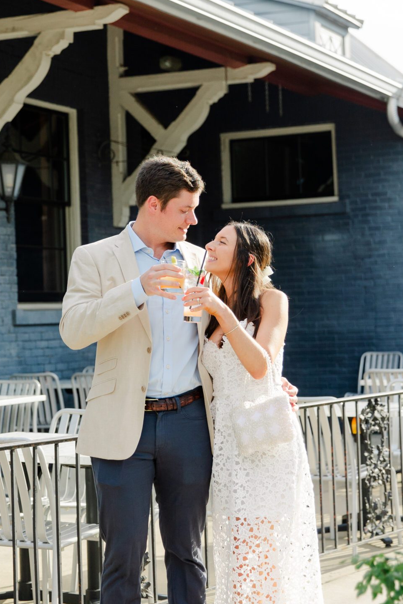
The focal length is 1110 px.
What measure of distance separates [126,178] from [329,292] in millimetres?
2843

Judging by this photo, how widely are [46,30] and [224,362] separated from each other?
5891mm

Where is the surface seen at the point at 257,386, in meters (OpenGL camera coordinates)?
(0.18, -0.28, -3.62)

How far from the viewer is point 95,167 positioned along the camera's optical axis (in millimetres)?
11761

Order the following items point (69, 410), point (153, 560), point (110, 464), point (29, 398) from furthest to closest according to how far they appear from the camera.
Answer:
point (29, 398)
point (69, 410)
point (153, 560)
point (110, 464)

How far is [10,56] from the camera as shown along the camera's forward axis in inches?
415

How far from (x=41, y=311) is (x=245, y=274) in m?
7.38

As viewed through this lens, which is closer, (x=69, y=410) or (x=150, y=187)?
(x=150, y=187)

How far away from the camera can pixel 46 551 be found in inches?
195

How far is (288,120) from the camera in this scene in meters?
13.4

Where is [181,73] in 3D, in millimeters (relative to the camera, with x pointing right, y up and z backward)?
(-199, 2316, -11257)

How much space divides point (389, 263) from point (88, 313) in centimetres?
958

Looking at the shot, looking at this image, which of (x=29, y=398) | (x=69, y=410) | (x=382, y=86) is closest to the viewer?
(x=69, y=410)

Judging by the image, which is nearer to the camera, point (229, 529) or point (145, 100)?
point (229, 529)

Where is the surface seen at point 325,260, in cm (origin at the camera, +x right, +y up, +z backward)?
(147, 49, -1316)

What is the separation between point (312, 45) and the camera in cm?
1040

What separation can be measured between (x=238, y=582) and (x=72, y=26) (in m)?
6.11

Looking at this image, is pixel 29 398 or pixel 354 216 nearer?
pixel 29 398

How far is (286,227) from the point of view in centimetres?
1345

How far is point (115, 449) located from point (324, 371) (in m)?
9.74

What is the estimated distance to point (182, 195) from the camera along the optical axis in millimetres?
3611

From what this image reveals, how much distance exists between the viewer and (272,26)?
31.9ft

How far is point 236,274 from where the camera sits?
3.69 m
